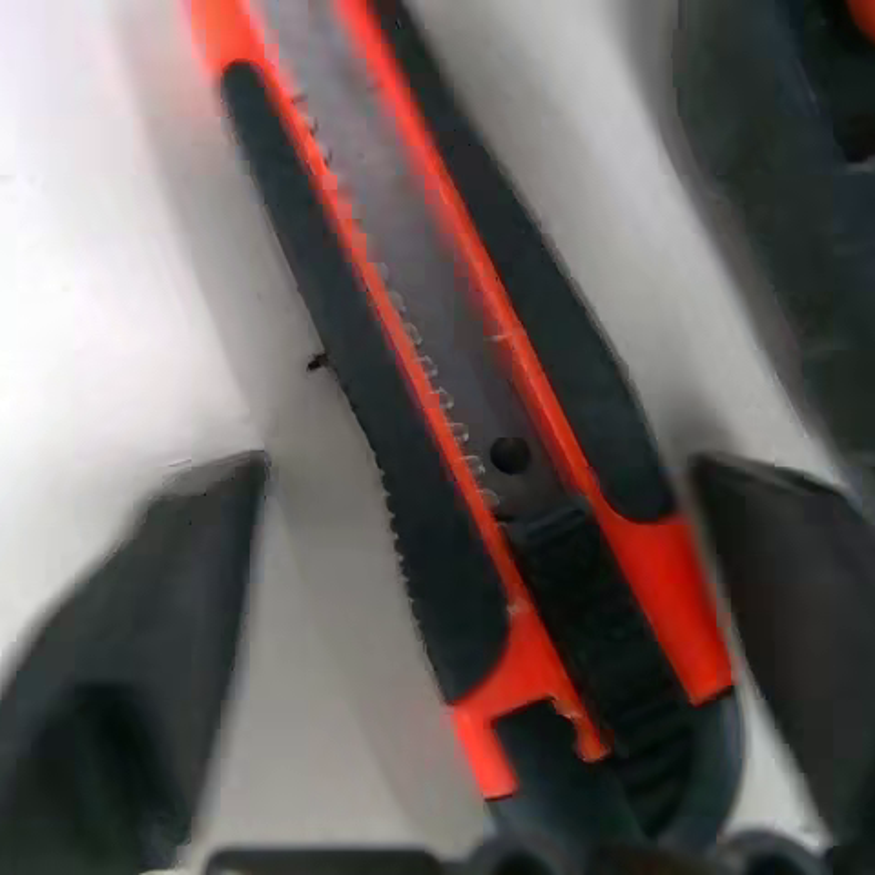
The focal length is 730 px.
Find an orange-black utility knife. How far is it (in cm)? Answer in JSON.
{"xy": [462, 401], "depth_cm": 9.2}
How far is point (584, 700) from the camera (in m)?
0.090
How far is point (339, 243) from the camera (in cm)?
9.3
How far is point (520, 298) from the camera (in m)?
0.093
